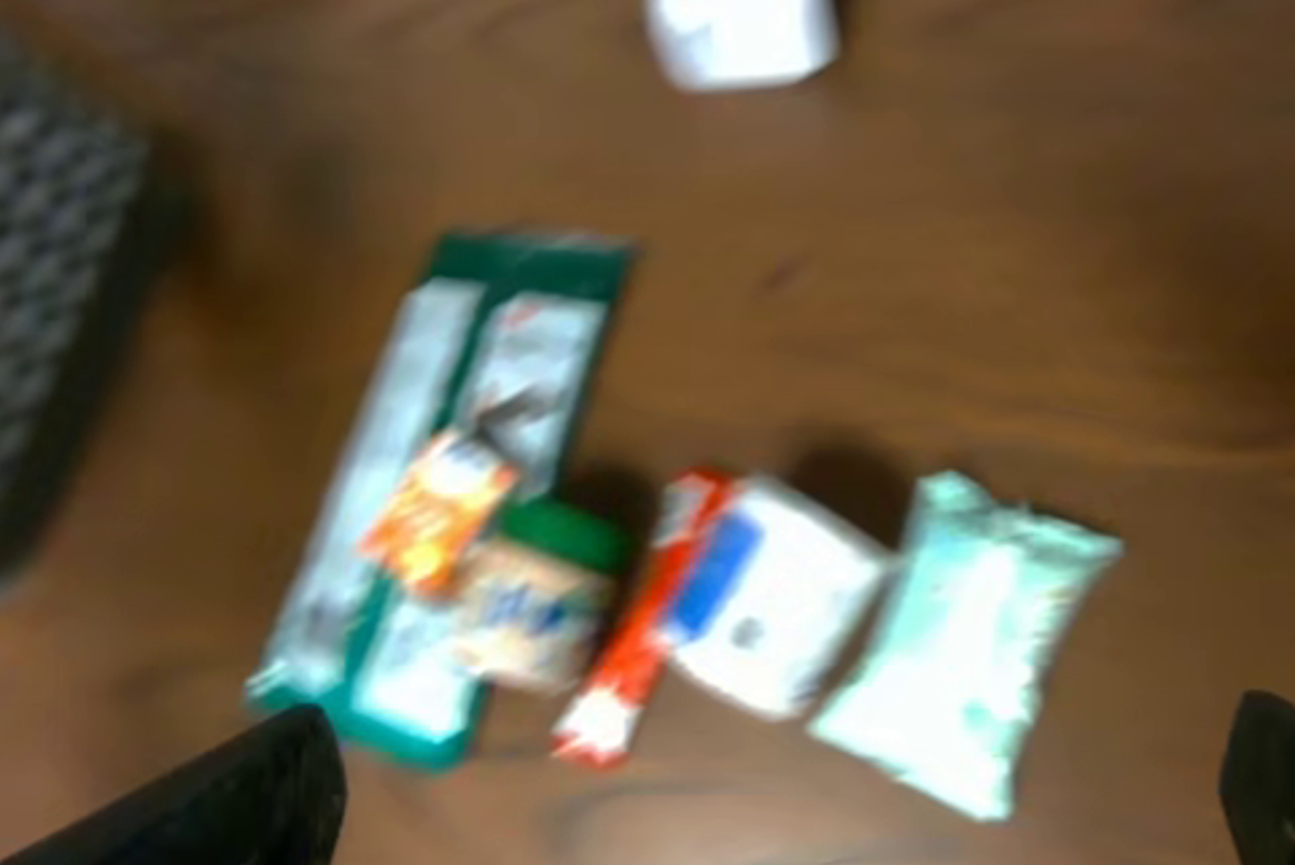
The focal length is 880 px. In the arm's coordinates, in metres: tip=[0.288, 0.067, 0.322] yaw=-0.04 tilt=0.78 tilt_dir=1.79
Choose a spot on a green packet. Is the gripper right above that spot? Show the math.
Green packet: pixel (932, 712)
Going straight down, the gripper lands at: (944, 754)
Gap right in the image ≈ -0.004 m
Gap up in the image ≈ 0.017 m
Image right, in the arm's axes = (cos(yaw), sin(yaw)) = (cos(-0.04), sin(-0.04)) = (0.999, -0.040)
Image up, in the arm's axes = (-sin(yaw), cos(yaw)) = (0.040, 0.999)
Move = gap right × image right + gap up × image up = -0.004 × (0.999, -0.040) + 0.017 × (0.040, 0.999) = (-0.003, 0.017) m
Goal = tip + move = (0.288, 0.067) + (-0.003, 0.017) = (0.285, 0.084) m
Distance to move = √((-0.003)² + 0.017²) = 0.017 m
Lined up (within 0.02 m)? 0.017 < 0.02, so yes
